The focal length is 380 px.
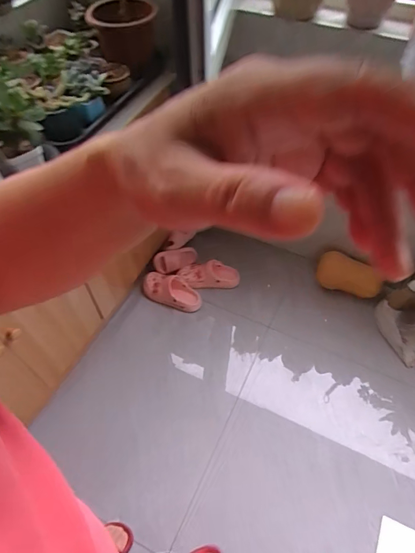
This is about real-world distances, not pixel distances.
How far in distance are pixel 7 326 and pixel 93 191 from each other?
86.6 cm

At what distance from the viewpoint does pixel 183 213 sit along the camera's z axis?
0.143m

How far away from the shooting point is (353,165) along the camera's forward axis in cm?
16.0

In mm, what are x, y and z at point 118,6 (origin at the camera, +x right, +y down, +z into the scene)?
(-185, -560, 795)

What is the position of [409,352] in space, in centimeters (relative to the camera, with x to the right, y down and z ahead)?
(74.3, 27.9, 141.2)

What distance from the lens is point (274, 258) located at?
1577 mm

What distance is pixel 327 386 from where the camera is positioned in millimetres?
2518

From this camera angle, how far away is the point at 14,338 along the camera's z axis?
3.108ft

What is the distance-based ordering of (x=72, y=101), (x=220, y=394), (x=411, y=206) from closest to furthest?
(x=411, y=206) < (x=72, y=101) < (x=220, y=394)

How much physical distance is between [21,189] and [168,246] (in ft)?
4.284

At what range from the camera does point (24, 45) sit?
85.2 cm

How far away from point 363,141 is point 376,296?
1458mm

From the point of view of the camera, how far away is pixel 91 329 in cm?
130.9

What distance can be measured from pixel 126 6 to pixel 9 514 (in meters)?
0.917

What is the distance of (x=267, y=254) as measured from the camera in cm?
157.7

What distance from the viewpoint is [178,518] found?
1.154 meters

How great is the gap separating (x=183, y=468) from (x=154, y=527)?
0.183 metres

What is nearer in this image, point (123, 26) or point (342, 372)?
point (123, 26)

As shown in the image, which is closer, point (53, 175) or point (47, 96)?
point (53, 175)

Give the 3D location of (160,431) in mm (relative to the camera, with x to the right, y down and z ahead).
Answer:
(-165, 537, 1331)

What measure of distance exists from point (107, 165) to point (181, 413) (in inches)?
50.86

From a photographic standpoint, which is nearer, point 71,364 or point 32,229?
point 32,229

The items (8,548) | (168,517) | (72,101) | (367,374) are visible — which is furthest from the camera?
(367,374)
